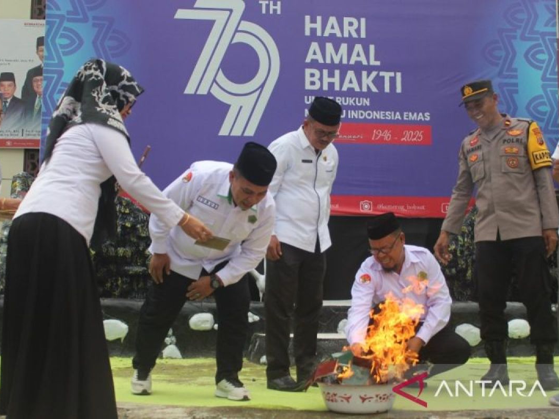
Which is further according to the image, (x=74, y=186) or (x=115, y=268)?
(x=115, y=268)

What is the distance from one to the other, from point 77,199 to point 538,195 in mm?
2841

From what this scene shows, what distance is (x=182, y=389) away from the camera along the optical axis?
4603mm

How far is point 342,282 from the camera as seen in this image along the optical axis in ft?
24.6

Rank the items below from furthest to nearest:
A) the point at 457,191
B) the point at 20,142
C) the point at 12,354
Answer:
the point at 20,142 → the point at 457,191 → the point at 12,354

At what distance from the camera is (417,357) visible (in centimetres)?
423

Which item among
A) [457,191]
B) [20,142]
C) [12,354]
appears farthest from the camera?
[20,142]

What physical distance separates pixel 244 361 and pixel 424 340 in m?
2.56

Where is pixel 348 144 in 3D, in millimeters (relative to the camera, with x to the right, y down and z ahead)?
(647, -614, 7334)

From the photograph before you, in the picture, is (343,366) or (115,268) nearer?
(343,366)

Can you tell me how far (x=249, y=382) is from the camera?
5.08m

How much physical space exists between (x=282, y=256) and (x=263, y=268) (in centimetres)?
257

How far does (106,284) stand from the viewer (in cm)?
682

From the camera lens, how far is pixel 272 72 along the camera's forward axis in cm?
730

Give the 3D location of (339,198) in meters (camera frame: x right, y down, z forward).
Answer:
(0.56, -0.11, 7.29)

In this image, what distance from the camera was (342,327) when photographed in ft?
21.5

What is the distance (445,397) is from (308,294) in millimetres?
1042

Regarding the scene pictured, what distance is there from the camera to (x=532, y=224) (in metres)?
4.55

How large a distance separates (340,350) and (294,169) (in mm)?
1888

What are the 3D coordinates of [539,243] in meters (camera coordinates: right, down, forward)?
(1.52, 0.20, 4.54)

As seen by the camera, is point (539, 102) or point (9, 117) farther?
point (9, 117)

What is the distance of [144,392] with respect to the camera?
4.27m

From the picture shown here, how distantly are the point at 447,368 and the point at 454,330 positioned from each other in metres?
2.11
